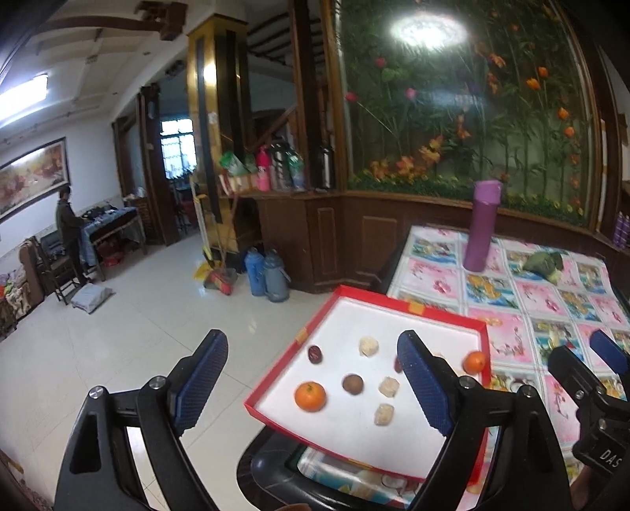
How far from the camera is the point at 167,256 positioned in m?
2.713

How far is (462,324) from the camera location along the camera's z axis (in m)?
0.315

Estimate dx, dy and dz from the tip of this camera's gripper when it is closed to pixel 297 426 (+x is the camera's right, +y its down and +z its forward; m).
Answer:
(-0.015, 0.134, 0.083)

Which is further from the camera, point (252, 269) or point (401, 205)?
point (252, 269)

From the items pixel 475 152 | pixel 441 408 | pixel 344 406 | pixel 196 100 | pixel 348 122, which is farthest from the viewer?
pixel 196 100

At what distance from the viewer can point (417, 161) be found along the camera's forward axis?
120.0 cm

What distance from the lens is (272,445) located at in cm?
19.9

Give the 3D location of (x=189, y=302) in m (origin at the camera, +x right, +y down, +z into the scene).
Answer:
(-0.992, 0.295, 1.772)

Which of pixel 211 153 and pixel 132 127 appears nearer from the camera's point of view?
pixel 211 153

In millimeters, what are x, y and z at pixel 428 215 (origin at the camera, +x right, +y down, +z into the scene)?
(662, -289, 1248)

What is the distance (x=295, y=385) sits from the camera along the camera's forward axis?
26.1 centimetres

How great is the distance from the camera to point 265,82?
11.880 feet

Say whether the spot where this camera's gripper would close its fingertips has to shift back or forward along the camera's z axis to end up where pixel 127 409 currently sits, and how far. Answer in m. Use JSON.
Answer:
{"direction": "back", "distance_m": 0.078}

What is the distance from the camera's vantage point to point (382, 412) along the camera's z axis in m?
0.204

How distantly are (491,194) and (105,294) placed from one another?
2.997m

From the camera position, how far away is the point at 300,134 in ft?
4.608

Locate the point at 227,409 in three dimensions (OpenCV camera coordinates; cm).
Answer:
(-40.0, 67.9, 95.4)

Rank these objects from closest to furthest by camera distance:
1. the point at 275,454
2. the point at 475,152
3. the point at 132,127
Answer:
1. the point at 275,454
2. the point at 475,152
3. the point at 132,127

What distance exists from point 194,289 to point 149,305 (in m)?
0.456

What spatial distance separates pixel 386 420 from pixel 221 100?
2.159 m

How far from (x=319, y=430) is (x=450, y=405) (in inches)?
7.82

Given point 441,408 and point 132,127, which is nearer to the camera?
point 441,408

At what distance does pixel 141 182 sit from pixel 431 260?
4.178 m

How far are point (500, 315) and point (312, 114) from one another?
1570mm

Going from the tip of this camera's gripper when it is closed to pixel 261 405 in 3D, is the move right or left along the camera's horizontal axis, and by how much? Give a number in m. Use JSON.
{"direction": "left", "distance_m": 0.057}

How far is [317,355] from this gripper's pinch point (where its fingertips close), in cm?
17.4

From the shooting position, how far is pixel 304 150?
57.12 inches
